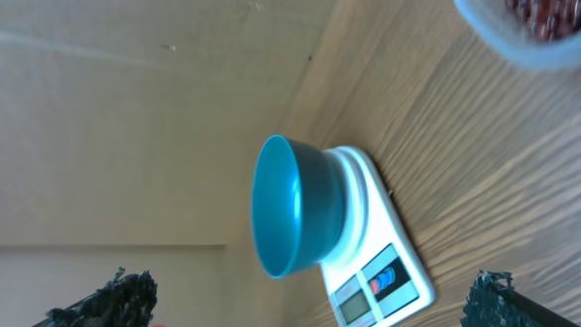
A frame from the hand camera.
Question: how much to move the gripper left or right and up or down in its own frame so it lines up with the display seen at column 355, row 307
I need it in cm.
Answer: 4.5 cm right, 21.9 cm down

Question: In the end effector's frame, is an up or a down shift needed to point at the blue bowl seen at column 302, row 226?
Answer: down

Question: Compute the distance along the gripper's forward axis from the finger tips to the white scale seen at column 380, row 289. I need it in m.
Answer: 0.180 m

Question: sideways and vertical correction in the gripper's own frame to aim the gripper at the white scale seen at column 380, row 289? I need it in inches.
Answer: 2.6 in right, 6.9 in down

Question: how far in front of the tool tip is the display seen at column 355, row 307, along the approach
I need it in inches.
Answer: 7.8 in

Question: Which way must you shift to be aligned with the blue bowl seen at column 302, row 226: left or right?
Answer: left

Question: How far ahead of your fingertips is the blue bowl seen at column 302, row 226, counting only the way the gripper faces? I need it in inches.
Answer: 7.5 in

